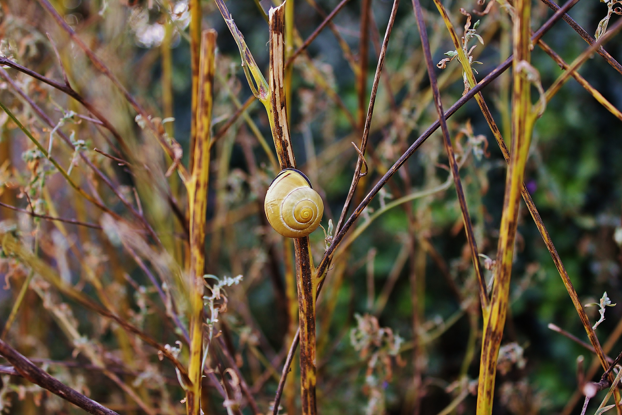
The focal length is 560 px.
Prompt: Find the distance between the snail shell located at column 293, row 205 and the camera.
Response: 16.6 cm.

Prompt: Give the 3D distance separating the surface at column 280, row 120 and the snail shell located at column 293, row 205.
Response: 3.1 cm.

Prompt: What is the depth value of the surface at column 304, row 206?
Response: 16.4 cm.

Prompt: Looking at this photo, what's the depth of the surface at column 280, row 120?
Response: 14.5 cm.

